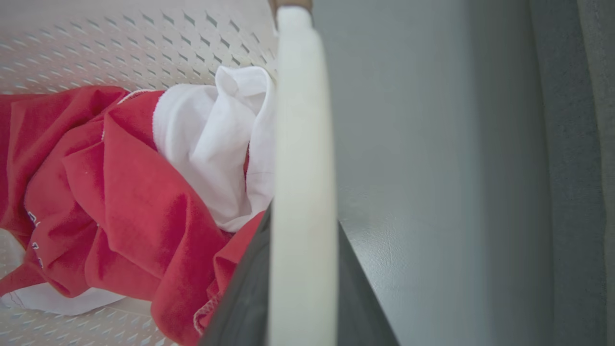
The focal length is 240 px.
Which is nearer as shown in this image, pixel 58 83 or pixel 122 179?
pixel 122 179

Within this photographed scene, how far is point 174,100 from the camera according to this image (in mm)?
137

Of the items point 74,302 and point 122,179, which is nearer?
point 122,179

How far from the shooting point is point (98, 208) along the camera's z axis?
13.5cm

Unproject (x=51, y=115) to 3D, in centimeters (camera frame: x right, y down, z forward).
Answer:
(-19.8, -5.9, 16.9)

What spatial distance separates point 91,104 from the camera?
0.173 m

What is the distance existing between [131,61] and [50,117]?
81 mm

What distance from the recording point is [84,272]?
16.7cm

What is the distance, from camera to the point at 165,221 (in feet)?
0.419

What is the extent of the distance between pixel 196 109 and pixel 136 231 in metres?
0.078

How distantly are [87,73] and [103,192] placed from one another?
0.339 ft

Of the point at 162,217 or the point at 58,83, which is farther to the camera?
the point at 58,83

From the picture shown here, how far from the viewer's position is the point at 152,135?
0.473 feet

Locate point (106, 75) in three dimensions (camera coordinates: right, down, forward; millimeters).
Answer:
(-150, -86, 167)

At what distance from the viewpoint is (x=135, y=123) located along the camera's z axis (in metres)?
0.146

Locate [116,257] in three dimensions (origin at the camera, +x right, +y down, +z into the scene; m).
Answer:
(-0.130, 0.045, 0.153)

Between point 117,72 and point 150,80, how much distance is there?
2.3 cm

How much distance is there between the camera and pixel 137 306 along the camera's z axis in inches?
6.99

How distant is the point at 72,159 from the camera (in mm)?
135
